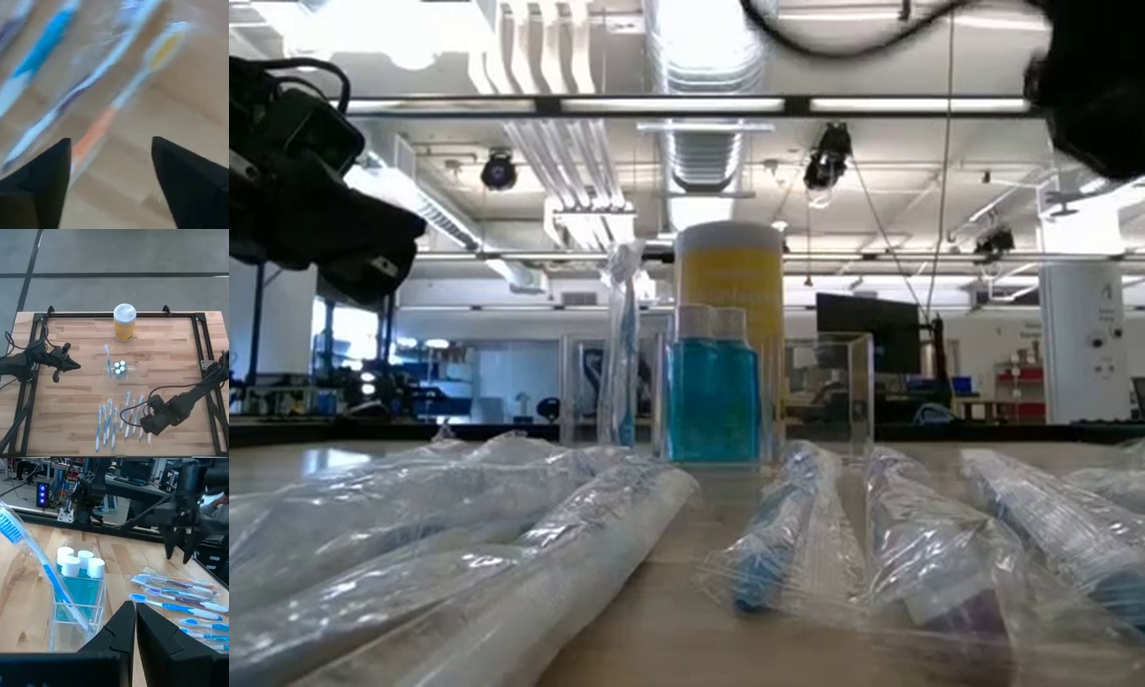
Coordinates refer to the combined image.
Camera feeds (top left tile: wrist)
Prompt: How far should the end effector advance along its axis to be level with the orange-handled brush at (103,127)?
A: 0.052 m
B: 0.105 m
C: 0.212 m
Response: A: 0.052 m

